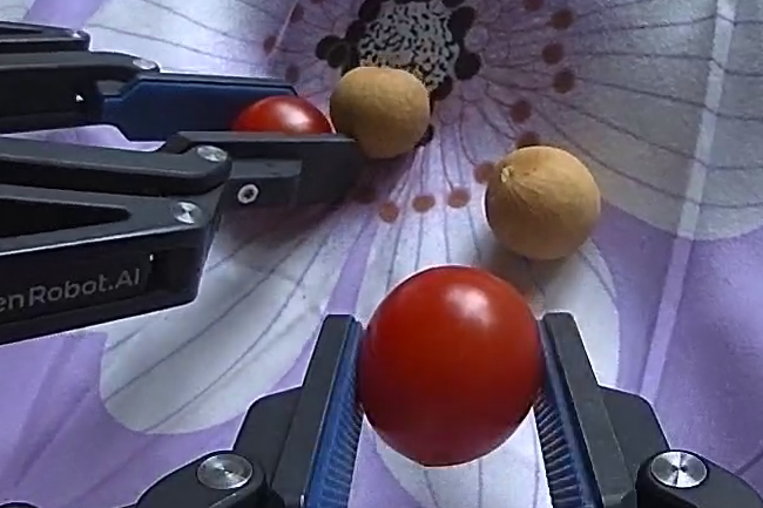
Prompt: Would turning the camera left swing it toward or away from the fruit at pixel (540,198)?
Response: away from

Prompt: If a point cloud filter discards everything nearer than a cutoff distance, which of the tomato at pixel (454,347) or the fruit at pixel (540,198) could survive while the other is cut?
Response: the fruit

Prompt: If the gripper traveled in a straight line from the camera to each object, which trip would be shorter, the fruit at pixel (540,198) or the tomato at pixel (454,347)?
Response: the tomato

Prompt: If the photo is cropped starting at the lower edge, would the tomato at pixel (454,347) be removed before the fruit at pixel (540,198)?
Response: yes

